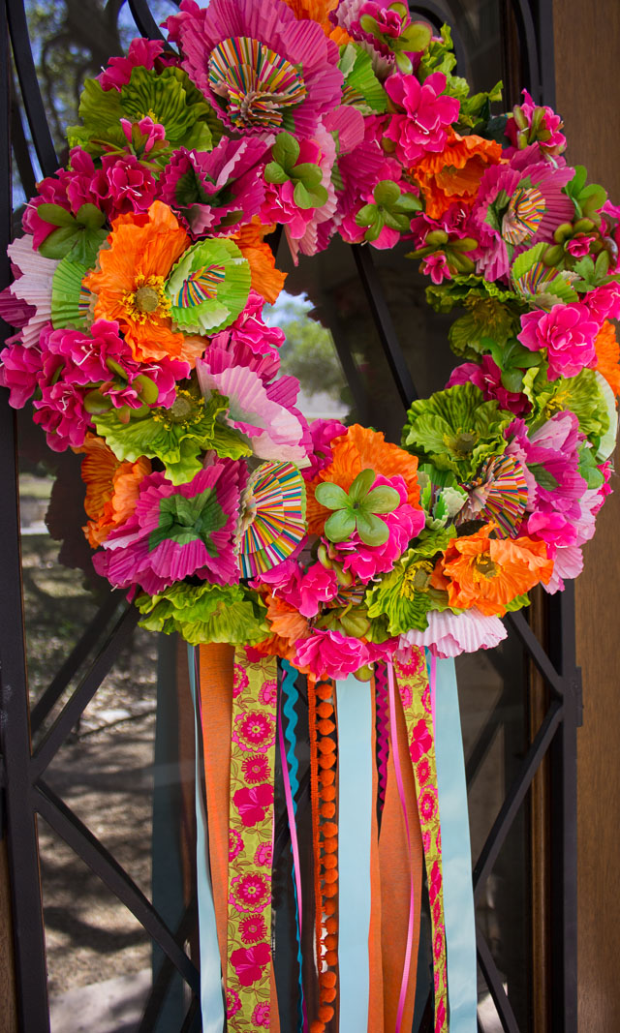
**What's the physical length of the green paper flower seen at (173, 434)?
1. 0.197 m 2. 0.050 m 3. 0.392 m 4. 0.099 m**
4.

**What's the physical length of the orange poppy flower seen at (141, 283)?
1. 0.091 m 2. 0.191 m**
1.

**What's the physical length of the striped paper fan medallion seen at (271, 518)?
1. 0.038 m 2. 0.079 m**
2.

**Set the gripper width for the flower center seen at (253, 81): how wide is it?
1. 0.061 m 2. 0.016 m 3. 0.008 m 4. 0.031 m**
1.

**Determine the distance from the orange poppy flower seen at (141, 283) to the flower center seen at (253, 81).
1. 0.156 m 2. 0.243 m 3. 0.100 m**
1.

